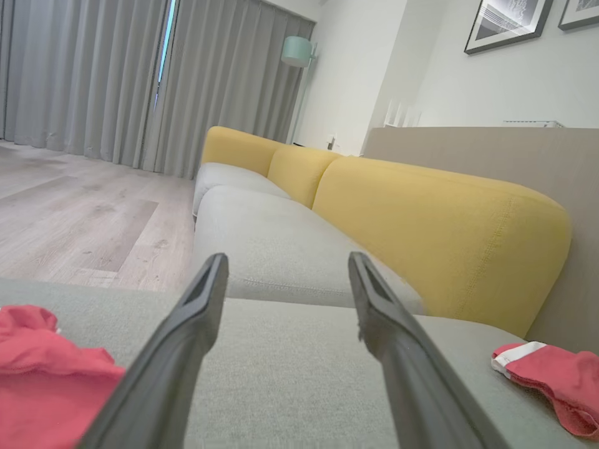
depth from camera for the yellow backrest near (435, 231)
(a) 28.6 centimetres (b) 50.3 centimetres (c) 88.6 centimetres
c
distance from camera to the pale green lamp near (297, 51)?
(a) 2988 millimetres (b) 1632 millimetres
a
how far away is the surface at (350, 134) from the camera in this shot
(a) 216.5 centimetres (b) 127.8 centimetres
a
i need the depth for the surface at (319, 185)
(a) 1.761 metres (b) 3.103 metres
a
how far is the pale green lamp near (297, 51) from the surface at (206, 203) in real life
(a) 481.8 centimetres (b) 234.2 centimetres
b
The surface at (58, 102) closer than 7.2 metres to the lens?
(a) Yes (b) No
a
